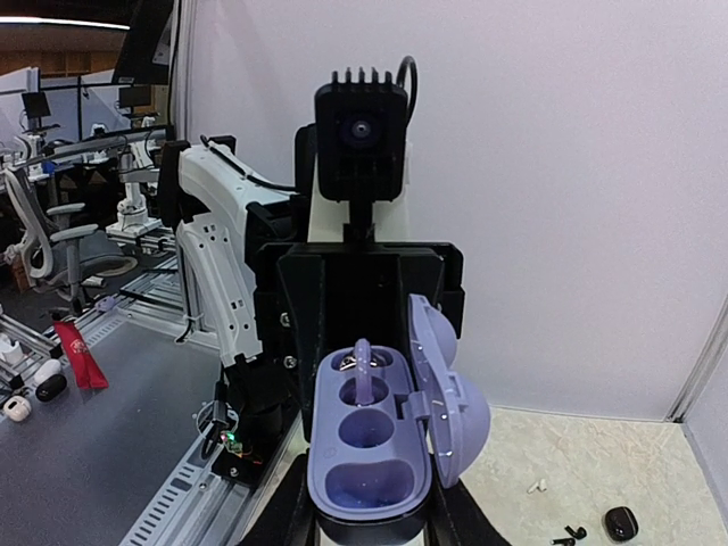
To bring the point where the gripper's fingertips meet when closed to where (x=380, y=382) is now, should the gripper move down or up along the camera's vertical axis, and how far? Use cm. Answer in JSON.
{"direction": "up", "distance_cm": 2.4}

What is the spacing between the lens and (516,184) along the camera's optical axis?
1.708 feet

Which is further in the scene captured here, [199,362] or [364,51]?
[199,362]

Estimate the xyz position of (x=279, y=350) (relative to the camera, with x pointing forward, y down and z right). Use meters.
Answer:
(0.187, 0.039, -0.043)

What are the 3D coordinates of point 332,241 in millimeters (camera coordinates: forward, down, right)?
(191, -15, -16)

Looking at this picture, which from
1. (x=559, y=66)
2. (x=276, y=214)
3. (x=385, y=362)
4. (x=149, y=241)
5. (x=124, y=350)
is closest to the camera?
(x=385, y=362)

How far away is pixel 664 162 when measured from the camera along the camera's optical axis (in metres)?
0.448

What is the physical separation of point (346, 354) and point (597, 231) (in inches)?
21.58

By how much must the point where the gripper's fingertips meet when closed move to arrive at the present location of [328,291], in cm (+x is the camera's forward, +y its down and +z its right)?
(7.9, -4.4, -1.8)

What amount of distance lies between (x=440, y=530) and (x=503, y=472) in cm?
51.0

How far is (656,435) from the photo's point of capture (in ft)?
1.725

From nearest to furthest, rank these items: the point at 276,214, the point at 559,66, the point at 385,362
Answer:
the point at 385,362, the point at 276,214, the point at 559,66

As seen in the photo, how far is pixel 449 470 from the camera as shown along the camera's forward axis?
0.069 meters

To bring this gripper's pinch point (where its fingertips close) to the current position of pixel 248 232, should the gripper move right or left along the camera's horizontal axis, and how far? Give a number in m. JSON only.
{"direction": "left", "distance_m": 0.099}

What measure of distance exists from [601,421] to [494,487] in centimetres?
27.1

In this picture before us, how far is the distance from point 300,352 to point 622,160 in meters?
0.557

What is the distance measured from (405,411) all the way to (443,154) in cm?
49.5

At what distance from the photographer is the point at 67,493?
0.350m

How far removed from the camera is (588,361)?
597 mm

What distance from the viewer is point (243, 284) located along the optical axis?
46.6 cm

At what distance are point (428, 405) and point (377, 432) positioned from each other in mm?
15

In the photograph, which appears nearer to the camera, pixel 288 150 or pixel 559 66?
pixel 559 66

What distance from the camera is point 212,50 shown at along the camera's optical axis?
21.16 inches

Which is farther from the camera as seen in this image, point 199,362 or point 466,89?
point 199,362

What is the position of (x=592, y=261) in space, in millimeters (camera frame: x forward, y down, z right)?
(534, -16, 352)

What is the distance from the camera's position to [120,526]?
1.099ft

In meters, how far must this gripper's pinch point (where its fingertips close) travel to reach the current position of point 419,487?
0.027
